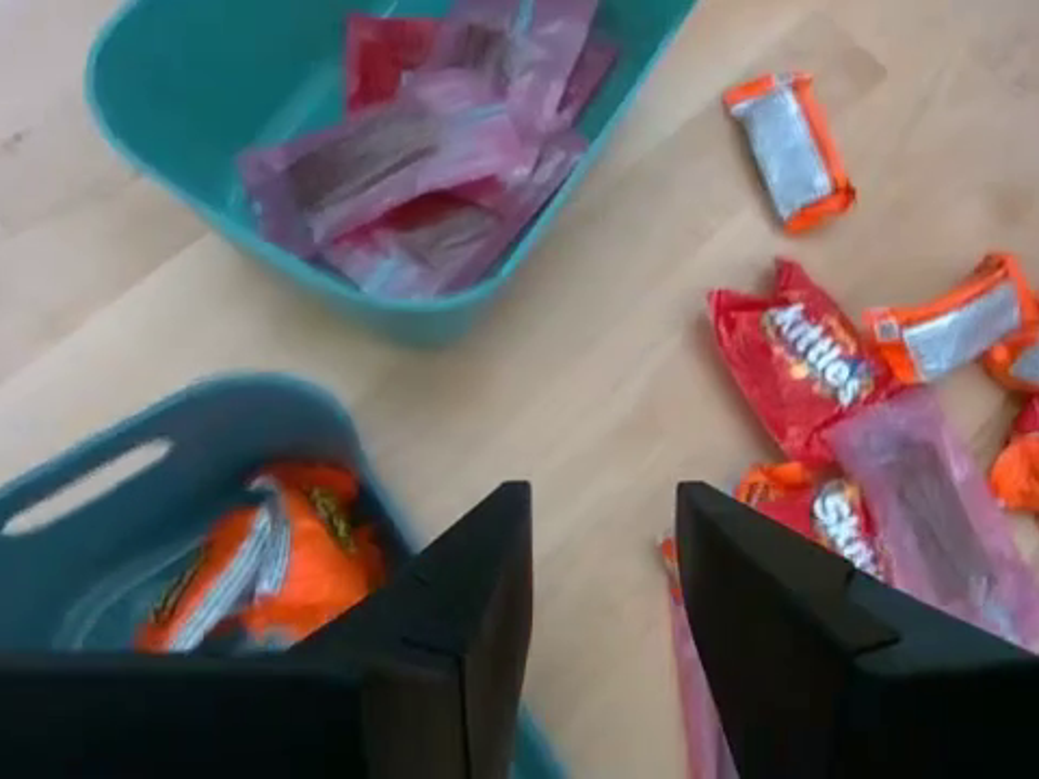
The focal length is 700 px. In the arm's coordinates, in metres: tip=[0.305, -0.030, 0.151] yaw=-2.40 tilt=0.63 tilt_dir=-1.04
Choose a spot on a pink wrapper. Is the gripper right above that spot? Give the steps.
Pink wrapper: pixel (962, 570)
Spot straight below the gripper: (501, 556)
Error right in the picture ≈ 0.182 m
Error up in the picture ≈ -0.005 m
Picture right, in the arm's axes = (cos(yaw), sin(yaw)) = (cos(-2.40), sin(-2.40)) = (-0.737, -0.675)
Picture up, in the arm's axes = (-sin(yaw), cos(yaw)) = (0.675, -0.737)
Move = error right × picture right + error up × picture up = 0.182 × (-0.737, -0.675) + (-0.005) × (0.675, -0.737) = (-0.138, -0.119) m
Goal = tip + move = (0.305, -0.030) + (-0.138, -0.119) = (0.167, -0.149) m
Length of the move = √((-0.138)² + (-0.119)²) = 0.182 m
Lined up (within 0.02 m)? 0.182 ≥ 0.02, so no
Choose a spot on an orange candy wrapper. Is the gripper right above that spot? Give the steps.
Orange candy wrapper: pixel (934, 336)
Spot straight below the gripper: (501, 556)
Error right in the picture ≈ 0.174 m
Error up in the picture ≈ 0.088 m
Picture right, in the arm's axes = (cos(yaw), sin(yaw)) = (cos(-2.40), sin(-2.40)) = (-0.737, -0.675)
Picture up, in the arm's axes = (-sin(yaw), cos(yaw)) = (0.675, -0.737)
Move = error right × picture right + error up × picture up = 0.174 × (-0.737, -0.675) + 0.088 × (0.675, -0.737) = (-0.069, -0.182) m
Goal = tip + move = (0.305, -0.030) + (-0.069, -0.182) = (0.236, -0.212) m
Length of the move = √((-0.069)² + (-0.182)²) = 0.195 m
Lined up (within 0.02 m)? 0.195 ≥ 0.02, so no
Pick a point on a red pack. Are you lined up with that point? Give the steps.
Red pack: pixel (808, 375)
Spot straight below the gripper: (501, 556)
Error right in the picture ≈ 0.121 m
Error up in the picture ≈ 0.071 m
Picture right, in the arm's axes = (cos(yaw), sin(yaw)) = (cos(-2.40), sin(-2.40)) = (-0.737, -0.675)
Picture up, in the arm's axes = (-sin(yaw), cos(yaw)) = (0.675, -0.737)
Move = error right × picture right + error up × picture up = 0.121 × (-0.737, -0.675) + 0.071 × (0.675, -0.737) = (-0.041, -0.134) m
Goal = tip + move = (0.305, -0.030) + (-0.041, -0.134) = (0.264, -0.164) m
Length of the move = √((-0.041)² + (-0.134)²) = 0.140 m
Lined up (within 0.02 m)? 0.140 ≥ 0.02, so no
